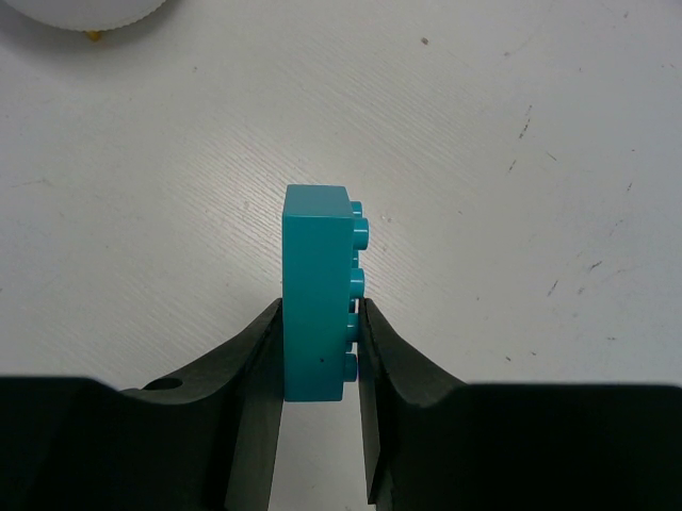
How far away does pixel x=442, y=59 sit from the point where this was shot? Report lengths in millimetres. 347 mm
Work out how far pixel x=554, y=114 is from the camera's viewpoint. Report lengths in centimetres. 35.6 cm
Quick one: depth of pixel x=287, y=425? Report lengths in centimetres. 29.2 cm
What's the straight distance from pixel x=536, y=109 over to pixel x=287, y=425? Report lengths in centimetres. 32.6 cm
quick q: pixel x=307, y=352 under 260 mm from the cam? yes
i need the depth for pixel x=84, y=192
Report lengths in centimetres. 29.3 cm
